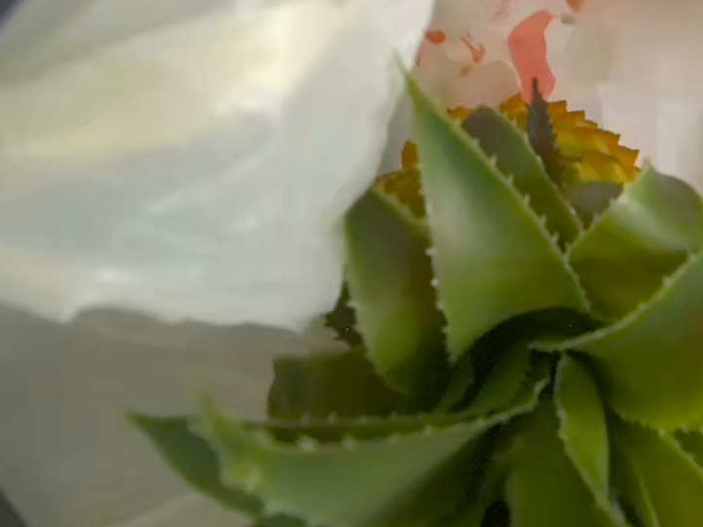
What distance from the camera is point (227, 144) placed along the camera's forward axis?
0.190 feet

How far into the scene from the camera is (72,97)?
0.056 meters

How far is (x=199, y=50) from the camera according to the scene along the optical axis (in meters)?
0.056

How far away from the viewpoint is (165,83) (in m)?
0.055

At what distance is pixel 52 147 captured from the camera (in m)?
0.056

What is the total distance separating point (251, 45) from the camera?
57mm
